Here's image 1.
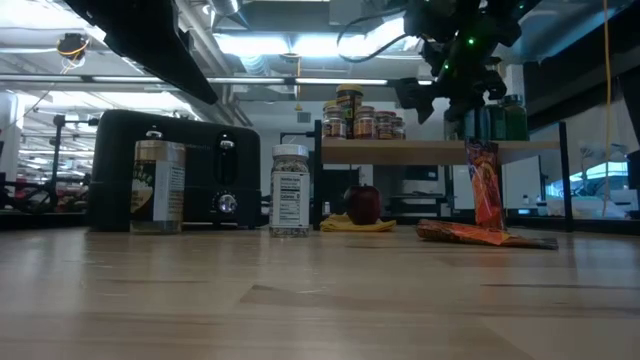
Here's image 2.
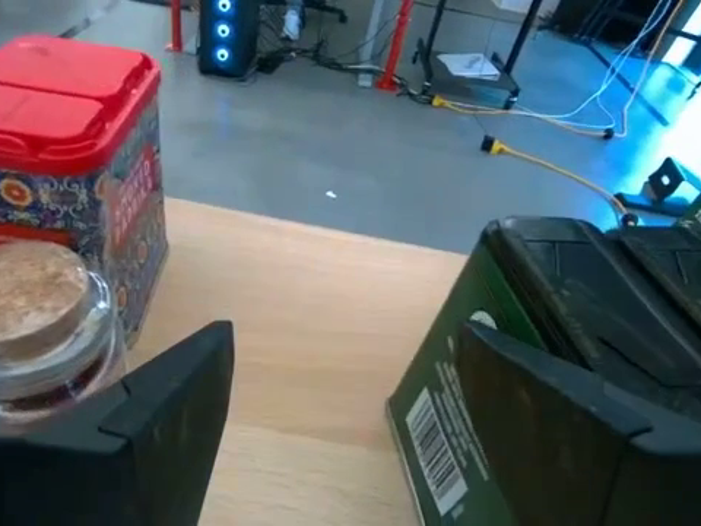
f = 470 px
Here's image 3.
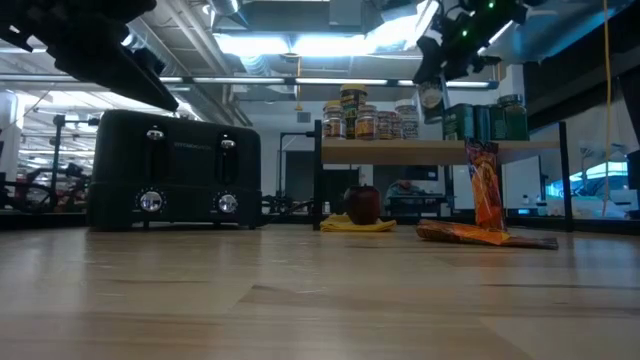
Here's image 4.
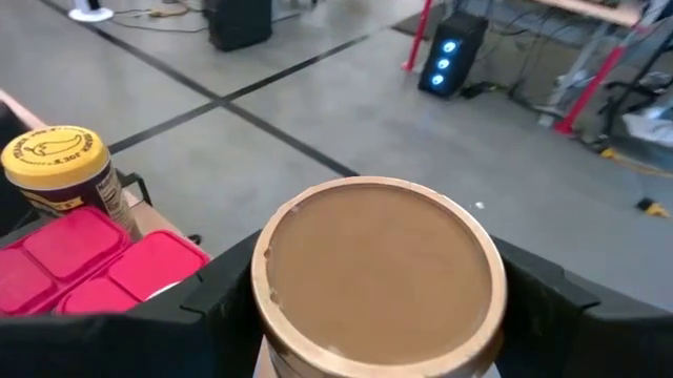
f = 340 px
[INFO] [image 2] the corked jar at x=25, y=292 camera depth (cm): 10.0
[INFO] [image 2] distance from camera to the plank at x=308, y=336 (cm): 17.8
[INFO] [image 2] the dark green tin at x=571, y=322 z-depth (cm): 9.3
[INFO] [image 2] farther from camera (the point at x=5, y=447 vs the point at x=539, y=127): point at x=539, y=127
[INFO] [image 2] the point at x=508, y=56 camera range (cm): 311.6
